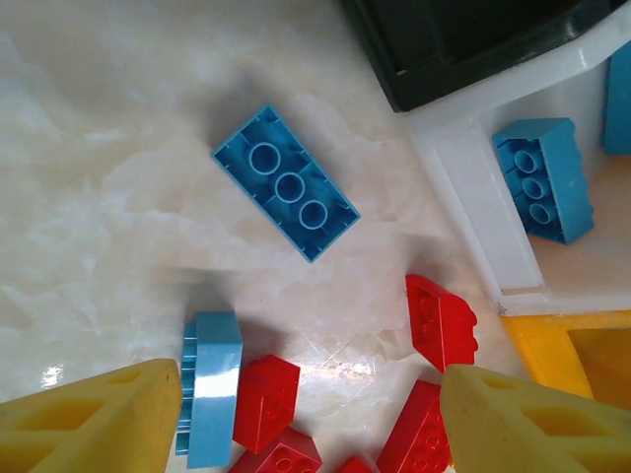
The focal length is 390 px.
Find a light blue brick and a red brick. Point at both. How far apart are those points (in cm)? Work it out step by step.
Light blue brick: pixel (544, 177), depth ≈ 19.4 cm
Red brick: pixel (441, 319), depth ≈ 19.4 cm
Difference across the image ≈ 8.9 cm
Depth difference = 19.4 - 19.4 = 0.0 cm
Straight-line distance = √(difference across the image² + depth difference²) = √(8.9² + 0.0²) = 8.9 cm
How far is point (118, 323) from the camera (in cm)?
18.0
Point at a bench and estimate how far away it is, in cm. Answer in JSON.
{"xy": [119, 197], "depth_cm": 16.7}
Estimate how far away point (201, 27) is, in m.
0.159
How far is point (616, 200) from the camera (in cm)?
21.3
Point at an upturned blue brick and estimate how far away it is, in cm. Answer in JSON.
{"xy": [287, 181], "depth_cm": 16.6}
